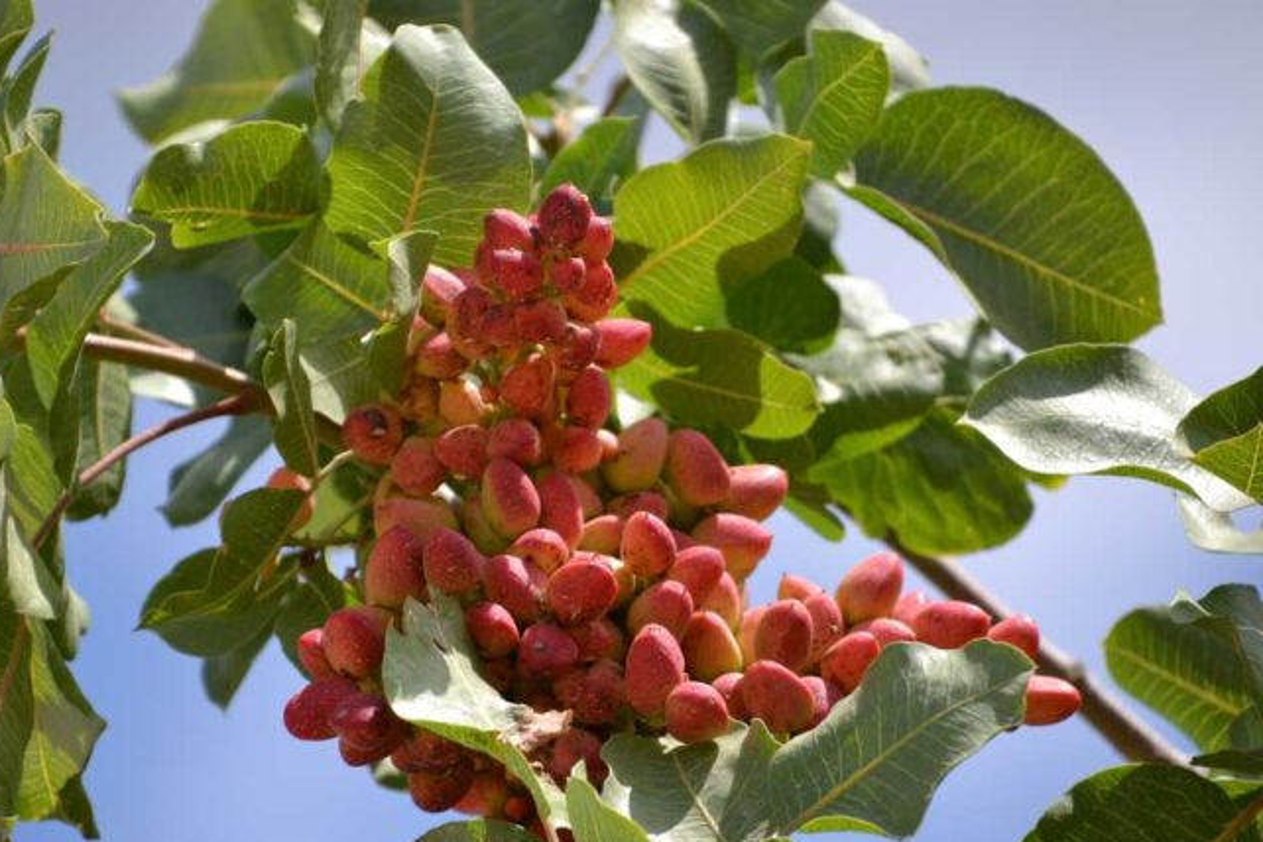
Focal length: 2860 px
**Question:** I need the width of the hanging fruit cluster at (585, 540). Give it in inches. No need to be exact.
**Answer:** 5 in

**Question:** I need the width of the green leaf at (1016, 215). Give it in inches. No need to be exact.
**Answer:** 2 in

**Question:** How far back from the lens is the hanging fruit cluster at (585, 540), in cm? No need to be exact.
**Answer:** 68 cm

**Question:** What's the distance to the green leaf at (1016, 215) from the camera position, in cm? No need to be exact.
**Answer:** 80 cm

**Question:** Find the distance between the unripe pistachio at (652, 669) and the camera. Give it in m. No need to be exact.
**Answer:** 0.65 m

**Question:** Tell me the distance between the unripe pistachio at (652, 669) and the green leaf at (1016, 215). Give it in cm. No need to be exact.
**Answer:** 22 cm

